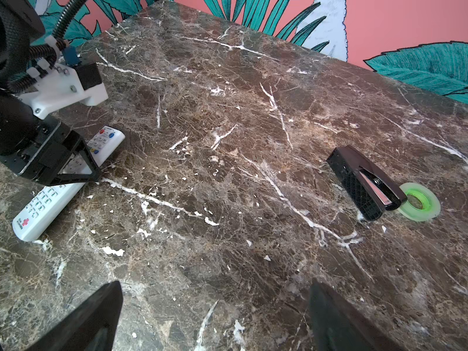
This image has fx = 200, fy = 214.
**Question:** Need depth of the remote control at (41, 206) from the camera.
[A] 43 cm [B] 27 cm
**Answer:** B

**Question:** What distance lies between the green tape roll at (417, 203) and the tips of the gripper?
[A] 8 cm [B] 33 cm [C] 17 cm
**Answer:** B

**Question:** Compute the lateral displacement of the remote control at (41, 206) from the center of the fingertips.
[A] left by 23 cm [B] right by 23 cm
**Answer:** A

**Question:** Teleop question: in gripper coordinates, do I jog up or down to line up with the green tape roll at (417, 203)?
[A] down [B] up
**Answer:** A

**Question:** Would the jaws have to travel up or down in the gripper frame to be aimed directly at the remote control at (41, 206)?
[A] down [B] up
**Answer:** A

